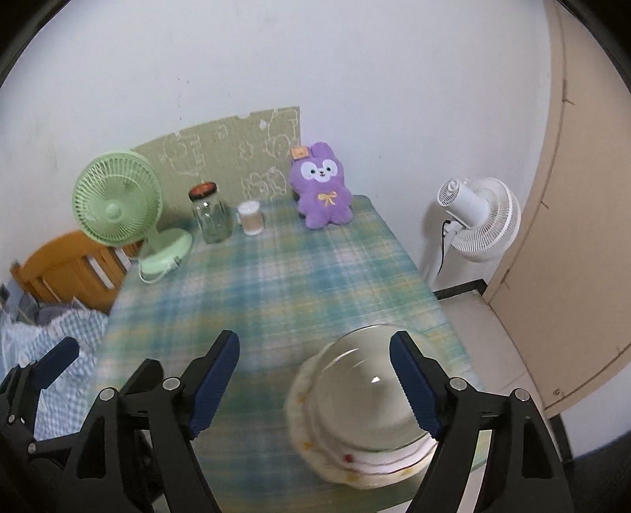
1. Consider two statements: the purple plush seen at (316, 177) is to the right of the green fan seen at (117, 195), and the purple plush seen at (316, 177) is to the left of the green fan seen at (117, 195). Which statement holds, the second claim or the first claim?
the first claim
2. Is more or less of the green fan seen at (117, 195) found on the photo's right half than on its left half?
less
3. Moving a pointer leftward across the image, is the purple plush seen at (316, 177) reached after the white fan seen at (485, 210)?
yes
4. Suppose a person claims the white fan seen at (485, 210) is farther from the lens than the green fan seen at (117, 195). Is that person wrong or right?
right
